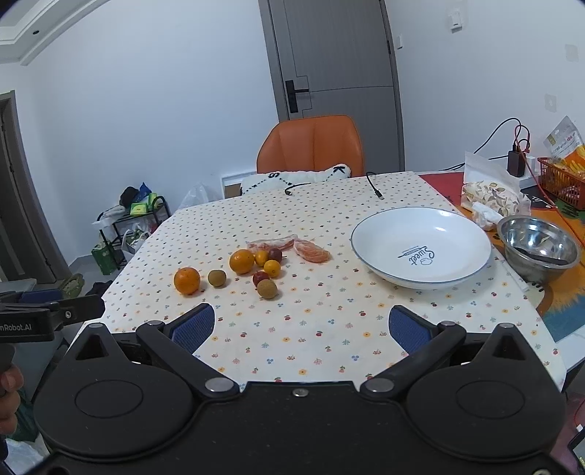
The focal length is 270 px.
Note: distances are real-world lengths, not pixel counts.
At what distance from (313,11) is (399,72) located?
0.744 metres

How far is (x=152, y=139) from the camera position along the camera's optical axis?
1.741 metres

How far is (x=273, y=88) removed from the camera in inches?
65.16

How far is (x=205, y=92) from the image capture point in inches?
64.00

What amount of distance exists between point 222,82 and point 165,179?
0.851 metres

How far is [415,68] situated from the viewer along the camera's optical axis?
1.320 metres

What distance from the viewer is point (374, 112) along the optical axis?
68.83 inches

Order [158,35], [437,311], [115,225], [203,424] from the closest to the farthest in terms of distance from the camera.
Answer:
[203,424] < [437,311] < [158,35] < [115,225]

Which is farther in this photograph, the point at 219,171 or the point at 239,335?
the point at 219,171

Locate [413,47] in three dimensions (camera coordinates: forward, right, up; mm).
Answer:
(1244, 684, 1174)

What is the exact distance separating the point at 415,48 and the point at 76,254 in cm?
341.6

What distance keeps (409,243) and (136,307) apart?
1.470ft

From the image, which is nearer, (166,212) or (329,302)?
(329,302)

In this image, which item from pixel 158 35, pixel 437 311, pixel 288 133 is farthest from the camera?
pixel 158 35

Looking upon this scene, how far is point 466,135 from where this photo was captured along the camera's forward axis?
1.038 m

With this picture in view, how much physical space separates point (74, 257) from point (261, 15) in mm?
2837

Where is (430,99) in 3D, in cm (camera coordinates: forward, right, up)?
(127.6, 74.0, 80.8)

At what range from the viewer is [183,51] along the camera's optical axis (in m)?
1.457

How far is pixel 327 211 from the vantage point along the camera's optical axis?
569 mm

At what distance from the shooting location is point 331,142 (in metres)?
1.081

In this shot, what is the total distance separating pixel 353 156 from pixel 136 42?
1874 mm

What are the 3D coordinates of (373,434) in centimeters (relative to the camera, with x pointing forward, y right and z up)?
(4.1, 1.4, -3.7)

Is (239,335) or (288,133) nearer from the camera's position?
(239,335)
